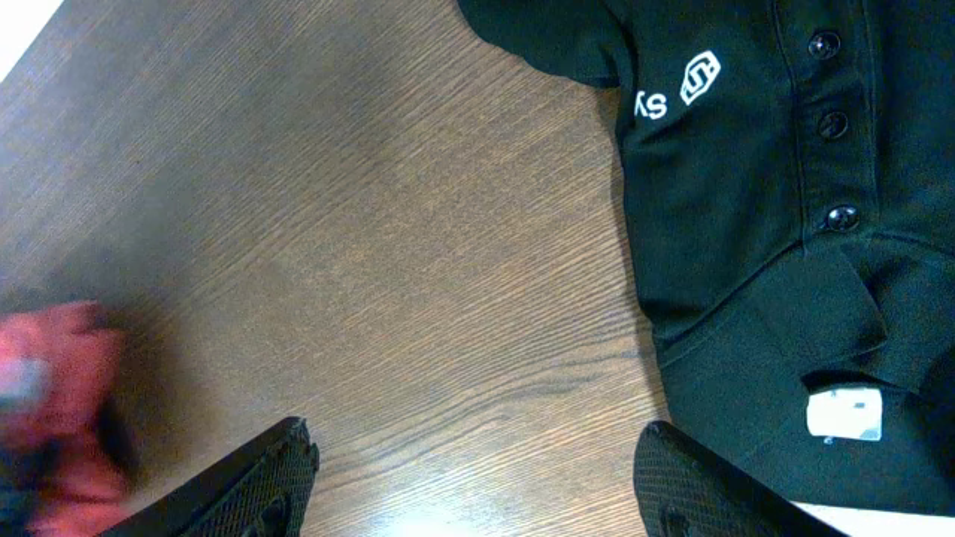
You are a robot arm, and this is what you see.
L/R offset from the jaws to the black garment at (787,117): Right by 14.5 centimetres
Gripper-view vertical move to the black garment: Up
the small white logo at (702,73) left/right from fingers: Right by 10.5 centimetres
the small white logo at (702,73) forward offset from the jaw tips along the approach axis: 16.9 centimetres
